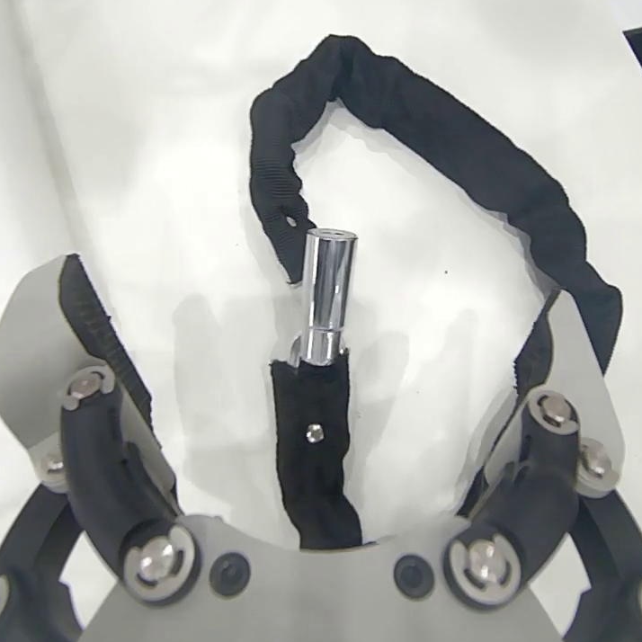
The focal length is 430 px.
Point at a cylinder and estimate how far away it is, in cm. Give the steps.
Position in the image: (329, 249)
Edge pixels: (314, 364), (332, 229)
Size in the image = sqrt((332 - 314)^2 + (364 - 229)^2) = 136 px
True size: about 4.9 cm
Distance from the camera = focal length * true size / size in the image = 430 * 4.9 / 136 = 15.5 cm
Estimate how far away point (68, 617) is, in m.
0.069
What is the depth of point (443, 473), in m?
0.175
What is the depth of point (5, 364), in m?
0.083
